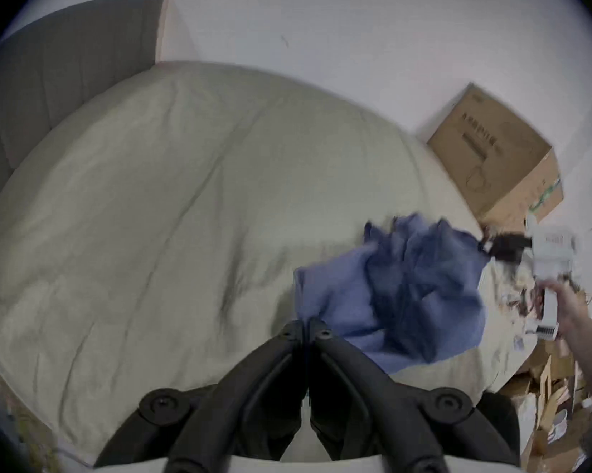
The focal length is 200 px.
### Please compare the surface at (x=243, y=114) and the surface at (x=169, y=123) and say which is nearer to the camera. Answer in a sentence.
The surface at (x=169, y=123) is in front.

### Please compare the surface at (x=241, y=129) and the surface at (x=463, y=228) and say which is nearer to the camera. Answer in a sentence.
The surface at (x=241, y=129) is in front.

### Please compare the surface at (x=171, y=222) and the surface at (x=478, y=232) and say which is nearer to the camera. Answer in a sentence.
The surface at (x=171, y=222) is in front.

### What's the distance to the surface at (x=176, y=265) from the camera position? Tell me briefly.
Looks like 0.195m.

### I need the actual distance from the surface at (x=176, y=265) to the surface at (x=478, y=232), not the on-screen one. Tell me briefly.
About 0.916m, straight-line.

